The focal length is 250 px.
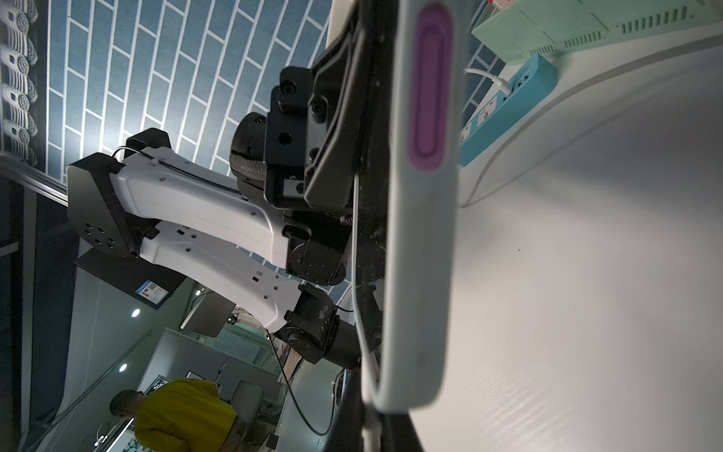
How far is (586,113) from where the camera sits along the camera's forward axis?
234 mm

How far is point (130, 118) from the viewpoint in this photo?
579 mm

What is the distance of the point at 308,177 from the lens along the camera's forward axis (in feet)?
0.395

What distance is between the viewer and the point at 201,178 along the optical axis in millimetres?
274

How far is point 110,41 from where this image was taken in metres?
0.519

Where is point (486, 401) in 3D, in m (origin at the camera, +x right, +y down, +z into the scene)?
(0.089, 0.115, 0.187)

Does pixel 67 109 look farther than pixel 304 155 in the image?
Yes

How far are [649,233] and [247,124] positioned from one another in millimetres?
273

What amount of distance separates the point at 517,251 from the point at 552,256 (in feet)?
0.114

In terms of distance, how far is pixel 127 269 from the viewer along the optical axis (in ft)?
2.376

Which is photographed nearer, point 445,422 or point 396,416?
point 396,416

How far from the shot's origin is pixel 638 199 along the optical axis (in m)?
0.159

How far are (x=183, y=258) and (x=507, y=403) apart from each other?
0.367 meters

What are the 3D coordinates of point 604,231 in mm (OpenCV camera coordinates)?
(159, -2, 169)

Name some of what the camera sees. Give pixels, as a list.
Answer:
- cable (354, 242)

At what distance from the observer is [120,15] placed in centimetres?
50.1

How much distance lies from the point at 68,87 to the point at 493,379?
0.919 m

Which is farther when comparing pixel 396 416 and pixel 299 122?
pixel 299 122
